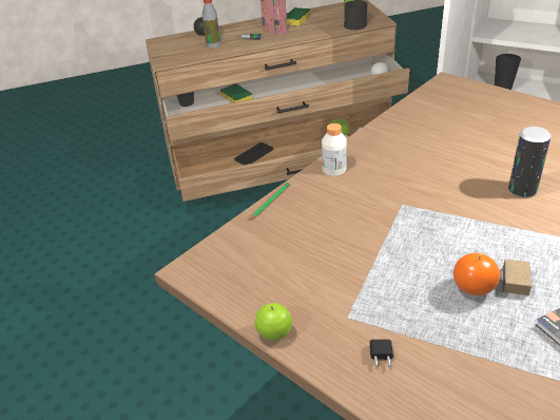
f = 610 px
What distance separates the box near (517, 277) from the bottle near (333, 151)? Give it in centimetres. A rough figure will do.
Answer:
45
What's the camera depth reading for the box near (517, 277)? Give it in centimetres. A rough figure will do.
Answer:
106
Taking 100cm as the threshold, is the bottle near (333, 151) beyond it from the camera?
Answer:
yes
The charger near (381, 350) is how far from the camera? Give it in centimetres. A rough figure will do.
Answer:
95
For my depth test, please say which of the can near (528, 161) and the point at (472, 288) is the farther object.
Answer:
can near (528, 161)
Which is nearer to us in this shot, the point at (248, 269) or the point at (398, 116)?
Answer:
point at (248, 269)
